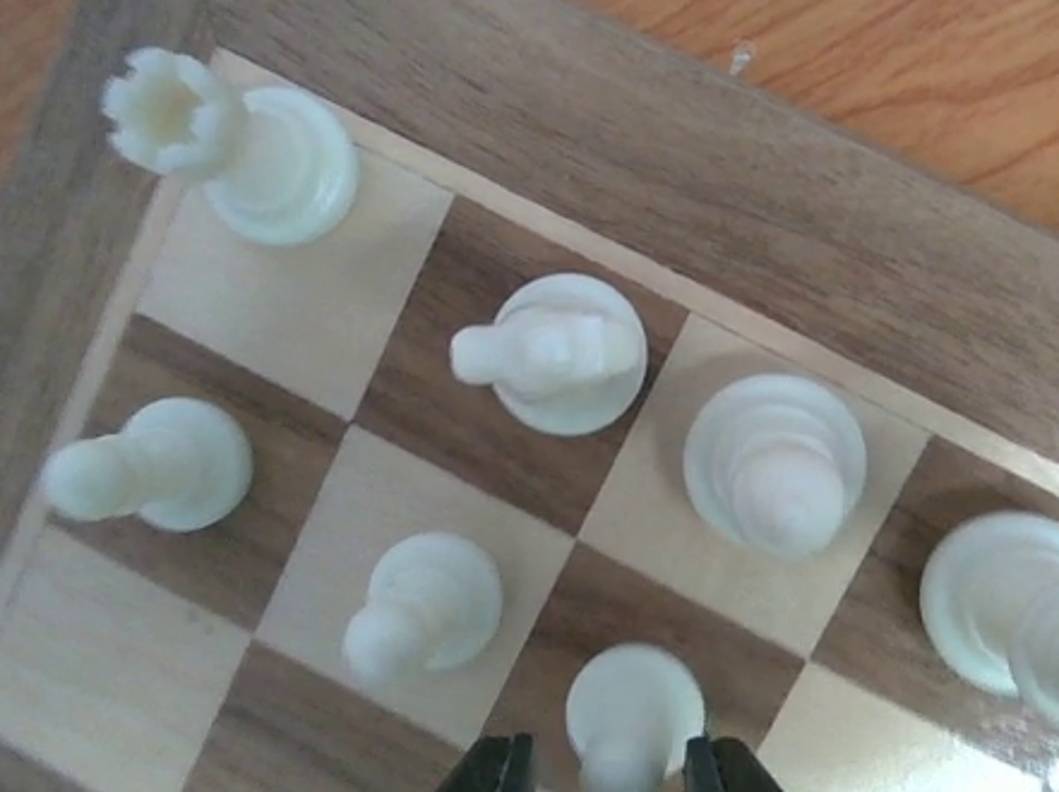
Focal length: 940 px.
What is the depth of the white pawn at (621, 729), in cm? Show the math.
Real span ≈ 1.7 cm
Endpoints: (582, 775), (681, 661)
Span in the image = sqrt((681 - 582)^2 + (775 - 661)^2) = 151 px
Depth = focal length * real span / span in the image = 940 * 1.7 / 151 = 10.6 cm
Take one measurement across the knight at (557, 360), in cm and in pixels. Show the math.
Real span ≈ 1.8 cm
Endpoints: (513, 296), (604, 428)
Span in the image = sqrt((604 - 513)^2 + (428 - 296)^2) = 160 px
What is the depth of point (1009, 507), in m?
0.106
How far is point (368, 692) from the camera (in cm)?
11.5
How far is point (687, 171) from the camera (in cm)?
10.6
